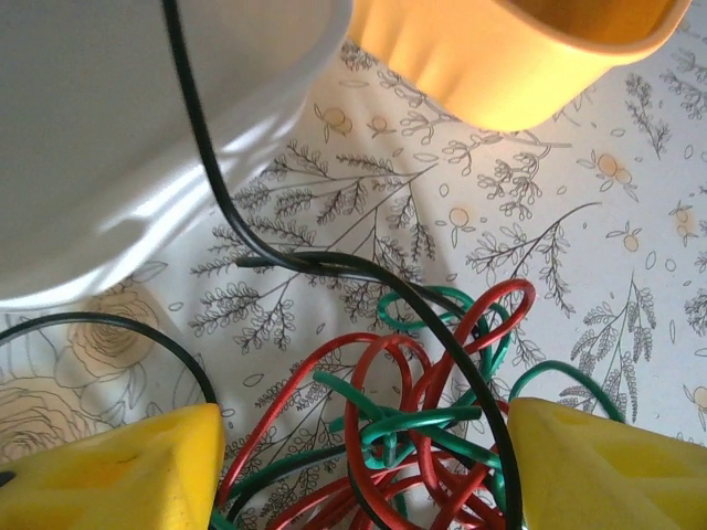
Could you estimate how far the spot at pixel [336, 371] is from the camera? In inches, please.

approximately 6.0 in

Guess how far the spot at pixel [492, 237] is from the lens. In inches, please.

approximately 7.3 in

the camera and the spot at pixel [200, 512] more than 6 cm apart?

yep

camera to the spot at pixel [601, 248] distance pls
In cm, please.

approximately 19.9 cm

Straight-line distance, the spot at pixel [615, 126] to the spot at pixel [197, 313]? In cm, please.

approximately 22.8 cm

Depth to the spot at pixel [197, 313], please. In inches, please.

approximately 5.9 in

